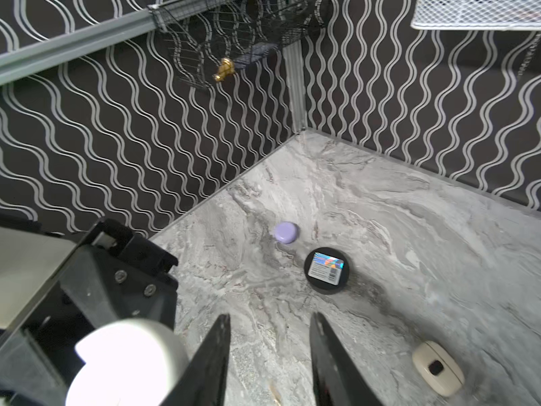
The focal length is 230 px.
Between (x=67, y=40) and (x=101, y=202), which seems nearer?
(x=67, y=40)

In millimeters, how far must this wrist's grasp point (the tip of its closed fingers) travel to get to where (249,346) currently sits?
337

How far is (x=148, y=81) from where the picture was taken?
48.3cm

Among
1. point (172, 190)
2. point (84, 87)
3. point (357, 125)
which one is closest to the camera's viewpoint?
point (84, 87)

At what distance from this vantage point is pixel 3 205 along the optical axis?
415mm

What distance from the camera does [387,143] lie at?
64.1 centimetres

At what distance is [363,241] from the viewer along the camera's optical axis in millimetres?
469

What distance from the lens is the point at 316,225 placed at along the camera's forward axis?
0.517 meters

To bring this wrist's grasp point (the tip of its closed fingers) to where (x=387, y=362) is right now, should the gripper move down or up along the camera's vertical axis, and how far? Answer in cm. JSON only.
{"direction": "down", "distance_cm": 16.8}

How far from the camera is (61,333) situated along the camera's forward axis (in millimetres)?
118

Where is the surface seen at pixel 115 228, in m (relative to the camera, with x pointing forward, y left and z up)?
(0.155, 0.106, -0.016)

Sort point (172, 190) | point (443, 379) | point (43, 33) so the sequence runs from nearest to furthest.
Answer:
point (443, 379)
point (43, 33)
point (172, 190)

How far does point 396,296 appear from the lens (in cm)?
38.9

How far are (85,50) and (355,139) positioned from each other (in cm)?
67.7

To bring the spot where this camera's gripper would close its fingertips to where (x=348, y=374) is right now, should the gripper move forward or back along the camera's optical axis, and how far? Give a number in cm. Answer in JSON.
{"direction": "back", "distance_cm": 3.2}

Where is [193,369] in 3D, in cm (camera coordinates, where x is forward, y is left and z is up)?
(6.5, 2.2, -4.4)

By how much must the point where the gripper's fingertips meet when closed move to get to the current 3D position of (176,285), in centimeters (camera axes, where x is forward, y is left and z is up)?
(7.6, 7.2, -0.9)

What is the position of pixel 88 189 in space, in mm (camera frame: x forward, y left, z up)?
(496, 398, 28)

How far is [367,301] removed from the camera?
0.393m

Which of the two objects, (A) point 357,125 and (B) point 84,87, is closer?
(B) point 84,87

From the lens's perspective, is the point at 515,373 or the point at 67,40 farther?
the point at 67,40

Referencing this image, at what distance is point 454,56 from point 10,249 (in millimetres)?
659

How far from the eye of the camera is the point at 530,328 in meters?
0.329

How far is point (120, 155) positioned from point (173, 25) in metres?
0.283

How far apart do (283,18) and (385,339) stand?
654mm

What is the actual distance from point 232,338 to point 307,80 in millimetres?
790

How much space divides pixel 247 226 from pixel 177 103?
32.4 centimetres
